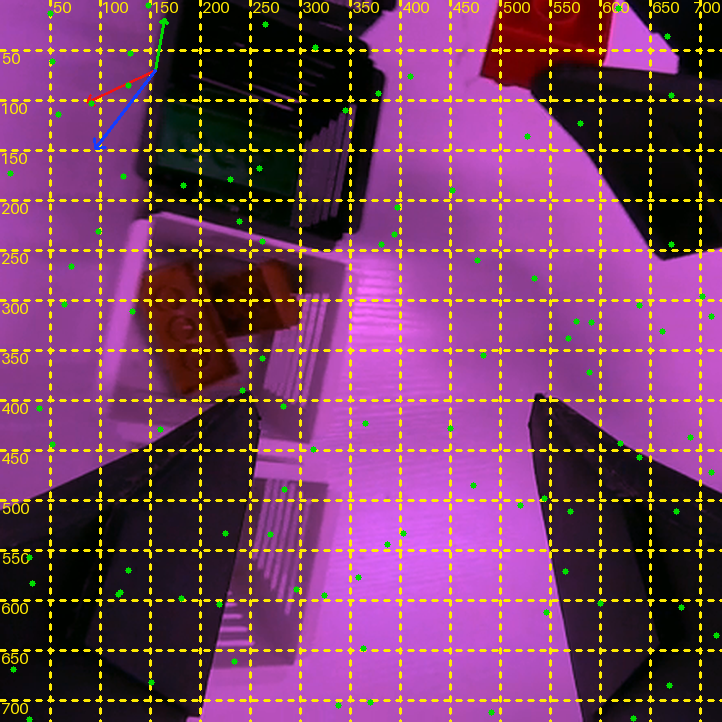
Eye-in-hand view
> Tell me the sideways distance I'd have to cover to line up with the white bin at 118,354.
97 mm left
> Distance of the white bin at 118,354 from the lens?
220 mm
